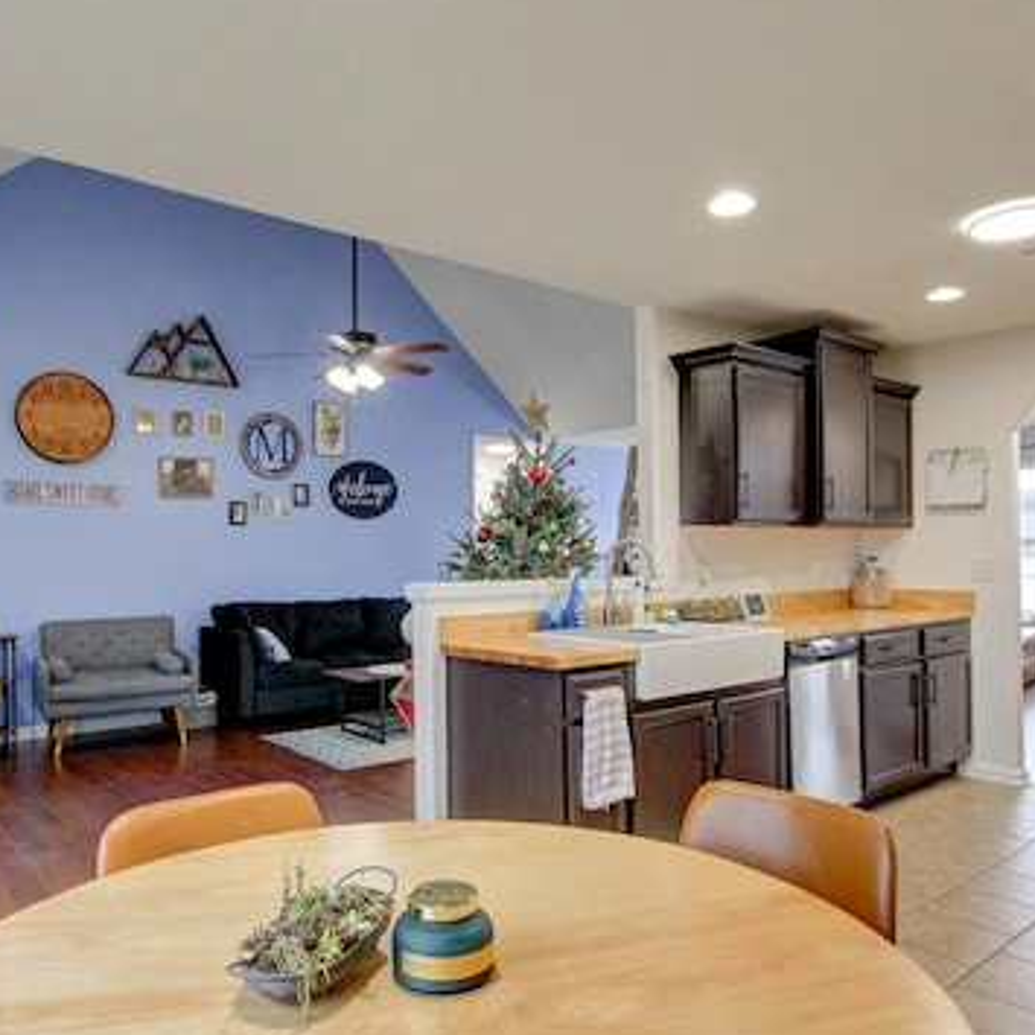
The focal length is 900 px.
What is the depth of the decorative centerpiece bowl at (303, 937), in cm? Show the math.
Edges: (363, 866), (274, 1002)
Physical size ≈ 18.7 cm
Apparent size = √((363 - 274)² + (1002 - 866)²) = 163 px
Distance from the camera = focal length · physical size / apparent size = 900 · 18.7 / 163 = 103.3 cm
